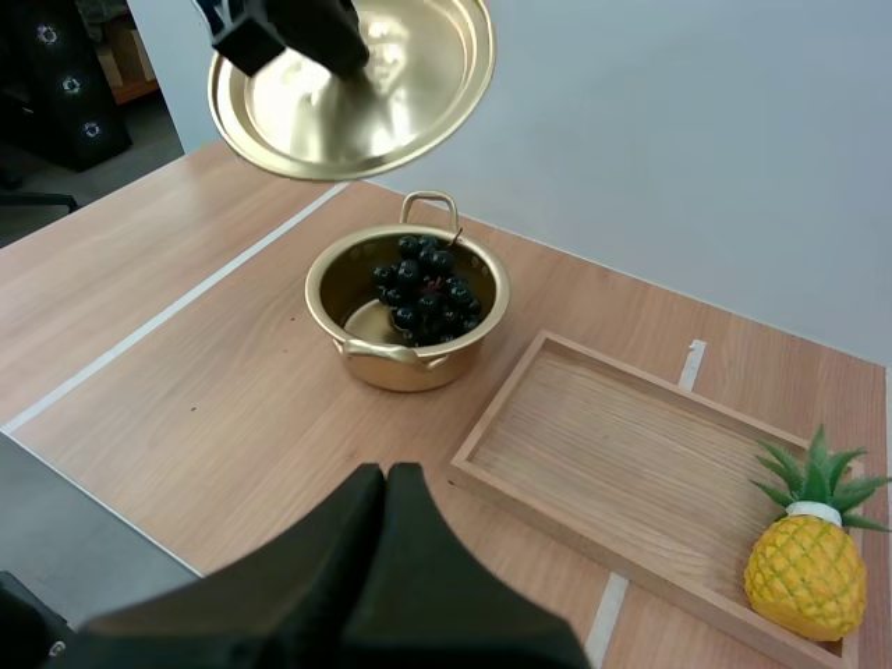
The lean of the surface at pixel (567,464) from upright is 89°.
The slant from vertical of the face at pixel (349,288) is 12°.
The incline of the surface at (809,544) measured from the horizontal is 24°.
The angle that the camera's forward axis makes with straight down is 44°.
